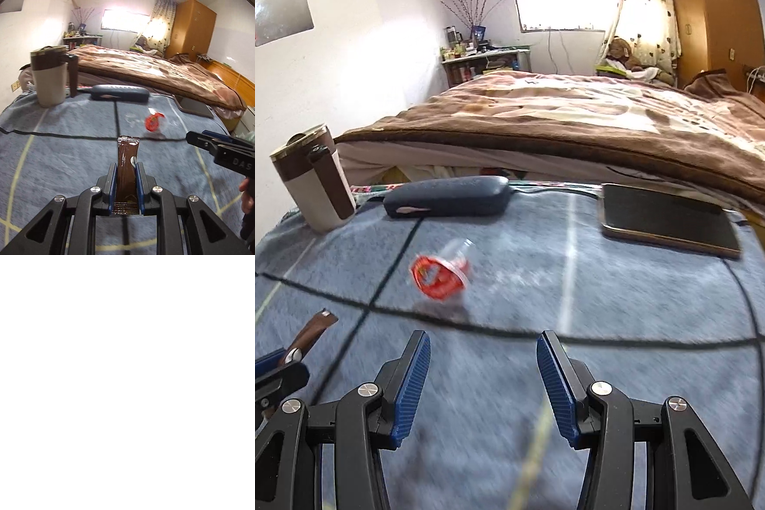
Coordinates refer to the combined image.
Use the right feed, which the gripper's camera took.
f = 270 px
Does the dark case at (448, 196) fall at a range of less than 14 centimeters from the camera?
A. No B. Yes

A

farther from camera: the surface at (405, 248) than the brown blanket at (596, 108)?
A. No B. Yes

A

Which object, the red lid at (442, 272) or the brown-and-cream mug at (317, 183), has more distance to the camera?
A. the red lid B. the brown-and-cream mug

B

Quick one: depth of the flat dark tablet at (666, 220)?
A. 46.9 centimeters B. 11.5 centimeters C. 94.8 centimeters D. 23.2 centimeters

D

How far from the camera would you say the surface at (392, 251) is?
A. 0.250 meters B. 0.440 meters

A

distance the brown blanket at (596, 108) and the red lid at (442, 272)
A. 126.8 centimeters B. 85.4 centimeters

B

